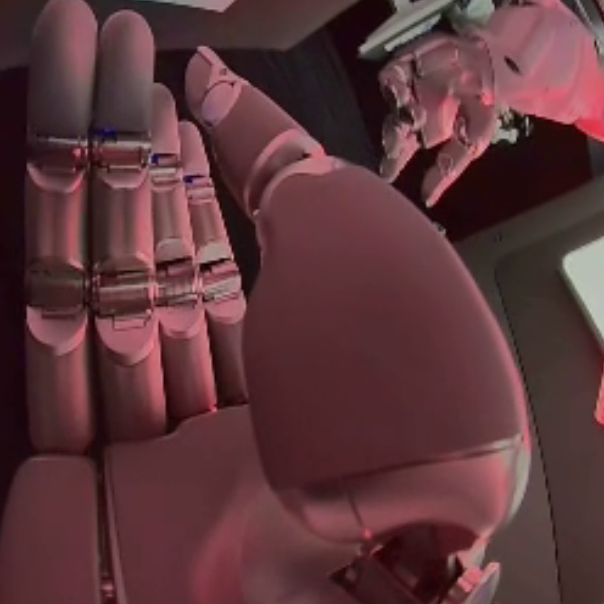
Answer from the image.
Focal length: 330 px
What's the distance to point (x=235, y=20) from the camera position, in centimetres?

37.3 cm.

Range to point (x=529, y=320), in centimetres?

180.9 cm.

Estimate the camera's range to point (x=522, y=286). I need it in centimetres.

199.1 cm.

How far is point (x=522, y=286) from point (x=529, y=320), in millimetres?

267 mm.

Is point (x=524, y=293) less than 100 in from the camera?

Yes.

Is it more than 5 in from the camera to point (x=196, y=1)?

Yes.

